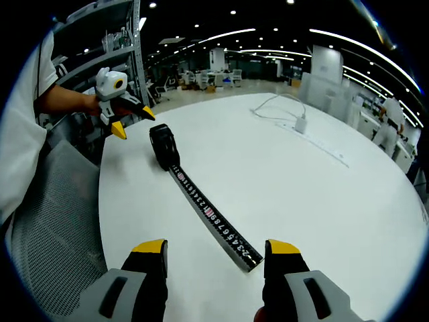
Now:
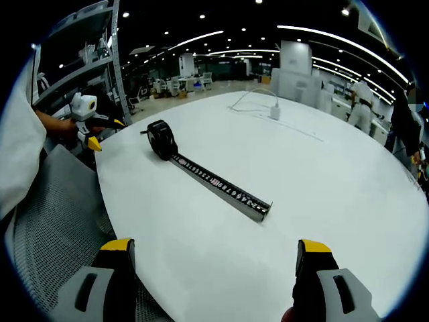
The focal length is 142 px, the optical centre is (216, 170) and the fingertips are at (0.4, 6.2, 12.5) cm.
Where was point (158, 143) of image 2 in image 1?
[158, 151]
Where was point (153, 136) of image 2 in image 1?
[153, 142]
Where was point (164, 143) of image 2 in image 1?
[164, 151]
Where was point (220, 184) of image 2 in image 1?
[214, 216]
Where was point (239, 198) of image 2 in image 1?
[230, 240]
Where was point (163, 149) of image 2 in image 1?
[161, 159]
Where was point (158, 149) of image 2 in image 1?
[158, 157]
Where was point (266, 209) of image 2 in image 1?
[257, 260]
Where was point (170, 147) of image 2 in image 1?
[171, 156]
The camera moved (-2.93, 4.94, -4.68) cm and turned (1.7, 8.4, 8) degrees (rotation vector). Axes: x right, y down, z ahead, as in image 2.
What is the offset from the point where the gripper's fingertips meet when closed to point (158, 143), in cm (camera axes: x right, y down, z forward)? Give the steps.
In image 1: (158, 151)
Lens distortion: small
Without the rotation = (158, 151) rotated by (-1.7, -8.4, -8) degrees = (130, 164)
Shift in x = 130 - 158 = -28 px
Pixels from centre = 130 - 216 = -86 px
Depth = (focal length · move right - pixels from centre · move ahead) / shift = (142 · (-2.93) - (-86) · (-4.68)) / (-28) = (-416.06 - 402.48) / (-28) = -818.54 / (-28) = 29.2 cm
Right of the camera ≈ -12.8 cm
Down from the camera ≈ -5.8 cm
From the fingertips = (right, down, depth) - fingertips = (-12.8, -5.8, 29.2) - (0.4, 6.2, 12.5) = (-13.2, -12.0, 16.7) cm
Between the fingers? no
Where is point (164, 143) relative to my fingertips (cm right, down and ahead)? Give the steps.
In image 1: (164, 151)
Lens distortion: small
Without the rotation = (164, 151) rotated by (-1.7, -8.4, -8) degrees = (137, 164)
Shift in x = 137 - 164 = -27 px
Pixels from centre = 137 - 216 = -79 px
Depth = (focal length · move right - pixels from centre · move ahead) / shift = (142 · (-2.93) - (-79) · (-4.68)) / (-27) = (-416.06 - 369.72) / (-27) = -785.78 / (-27) = 29.1 cm
Right of the camera ≈ -11.3 cm
Down from the camera ≈ -5.9 cm
From the fingertips = (right, down, depth) - fingertips = (-11.3, -5.9, 29.1) - (0.4, 6.2, 12.5) = (-11.7, -12.1, 16.6) cm
Between the fingers? no
